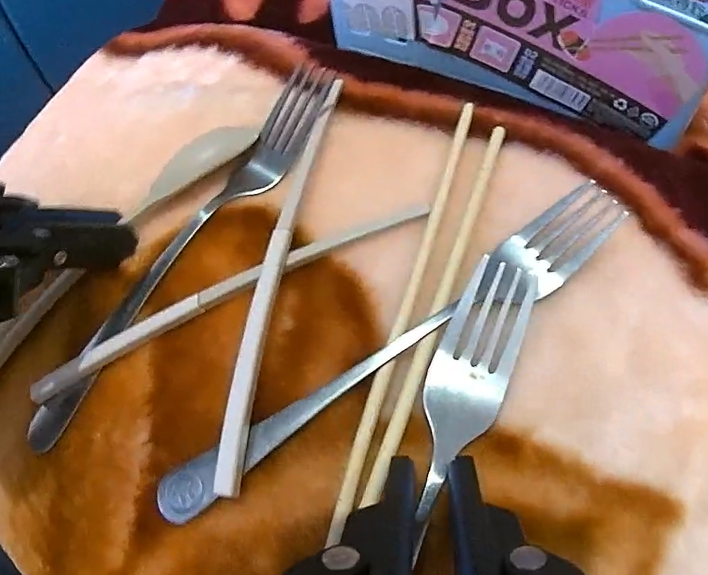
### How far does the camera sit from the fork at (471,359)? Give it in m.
It's roughly 0.131 metres from the lens.

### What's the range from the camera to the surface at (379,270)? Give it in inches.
I'd say 6.1 inches.

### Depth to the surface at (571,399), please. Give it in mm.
The camera is 124 millimetres from the surface at (571,399).

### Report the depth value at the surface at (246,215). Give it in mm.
That's 176 millimetres.

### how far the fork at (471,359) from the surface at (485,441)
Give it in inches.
1.0 inches or so.

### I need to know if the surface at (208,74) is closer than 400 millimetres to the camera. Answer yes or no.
Yes

